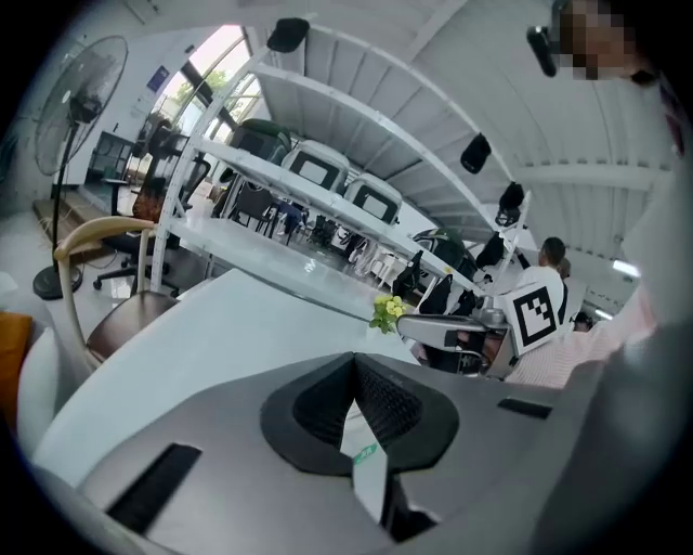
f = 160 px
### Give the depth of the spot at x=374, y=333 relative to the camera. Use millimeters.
In camera coordinates, the spot at x=374, y=333 has a depth of 540 mm.

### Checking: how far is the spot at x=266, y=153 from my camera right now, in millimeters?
The estimated depth of the spot at x=266, y=153 from the camera is 610 mm.

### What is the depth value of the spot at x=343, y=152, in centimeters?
The spot at x=343, y=152 is at a depth of 97.4 cm.

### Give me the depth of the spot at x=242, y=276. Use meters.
The distance from the camera to the spot at x=242, y=276 is 0.459 m.

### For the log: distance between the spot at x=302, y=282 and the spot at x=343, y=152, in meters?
From the spot at x=302, y=282 to the spot at x=343, y=152 it is 0.941 m.

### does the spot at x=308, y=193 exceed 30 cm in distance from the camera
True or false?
true

